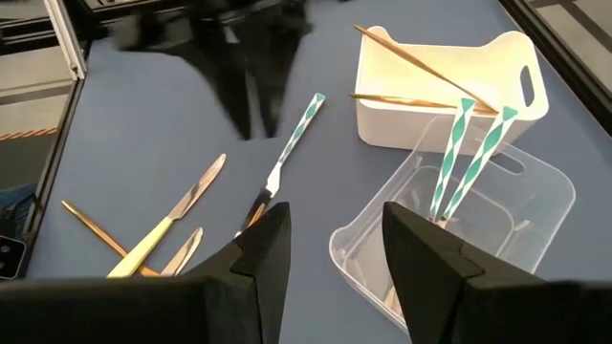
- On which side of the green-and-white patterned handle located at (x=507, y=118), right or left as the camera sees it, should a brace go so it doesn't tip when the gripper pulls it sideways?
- left
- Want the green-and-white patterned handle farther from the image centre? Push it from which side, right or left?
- left
